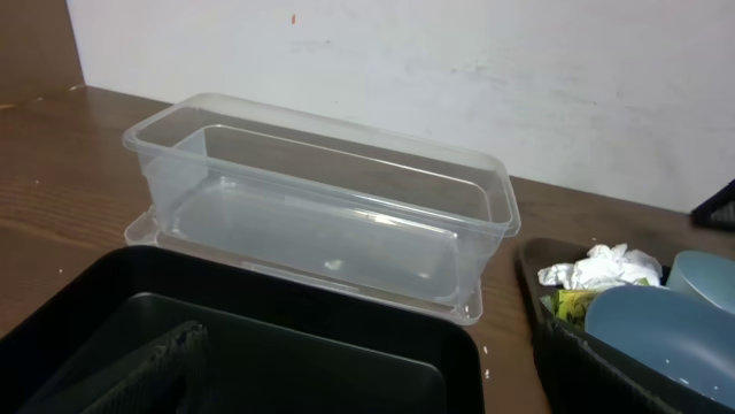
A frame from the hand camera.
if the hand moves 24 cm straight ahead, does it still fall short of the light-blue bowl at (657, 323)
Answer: No
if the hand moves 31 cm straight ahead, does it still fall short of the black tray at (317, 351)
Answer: No
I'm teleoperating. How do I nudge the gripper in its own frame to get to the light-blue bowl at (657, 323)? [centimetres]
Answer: The TCP reaches the light-blue bowl at (657, 323) after a tool-frame translation of 25.1 cm to the right, 16.0 cm down and 17.4 cm forward.
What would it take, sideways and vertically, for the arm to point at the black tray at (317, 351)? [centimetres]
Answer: Just 3.8 cm to the left and 14.5 cm down.
